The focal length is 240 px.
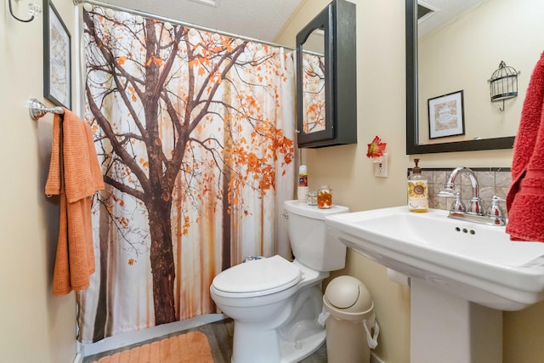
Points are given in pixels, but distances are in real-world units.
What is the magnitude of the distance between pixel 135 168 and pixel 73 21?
800 millimetres

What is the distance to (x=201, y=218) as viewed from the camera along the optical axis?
59.2 inches

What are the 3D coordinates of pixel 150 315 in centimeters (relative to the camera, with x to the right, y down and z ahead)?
(-72, 80, 140)

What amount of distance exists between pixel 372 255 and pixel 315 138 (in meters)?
0.85

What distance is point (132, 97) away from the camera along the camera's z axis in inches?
52.5

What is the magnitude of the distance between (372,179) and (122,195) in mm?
1363

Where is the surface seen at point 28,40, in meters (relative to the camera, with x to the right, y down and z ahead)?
(-0.81, -0.47, 0.79)

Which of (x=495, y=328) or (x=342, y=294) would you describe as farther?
(x=342, y=294)

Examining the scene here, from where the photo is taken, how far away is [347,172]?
1.37 m

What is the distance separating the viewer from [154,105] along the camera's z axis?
1.38 meters

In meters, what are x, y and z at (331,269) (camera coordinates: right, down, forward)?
(0.33, 0.49, 1.33)

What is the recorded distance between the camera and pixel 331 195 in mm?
1453

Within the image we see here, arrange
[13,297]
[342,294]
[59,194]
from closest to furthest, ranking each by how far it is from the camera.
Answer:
1. [13,297]
2. [59,194]
3. [342,294]

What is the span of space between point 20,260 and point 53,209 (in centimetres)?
34

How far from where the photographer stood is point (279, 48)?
5.50ft

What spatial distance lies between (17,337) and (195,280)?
877mm

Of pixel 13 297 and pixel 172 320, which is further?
pixel 172 320

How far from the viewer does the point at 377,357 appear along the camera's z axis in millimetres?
1181

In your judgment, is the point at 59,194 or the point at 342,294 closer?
the point at 59,194

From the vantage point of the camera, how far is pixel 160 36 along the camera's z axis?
1.37 metres

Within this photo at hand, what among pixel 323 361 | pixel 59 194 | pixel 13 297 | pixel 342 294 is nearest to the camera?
pixel 13 297

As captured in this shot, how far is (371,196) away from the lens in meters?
1.20

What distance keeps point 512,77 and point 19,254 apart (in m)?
1.60
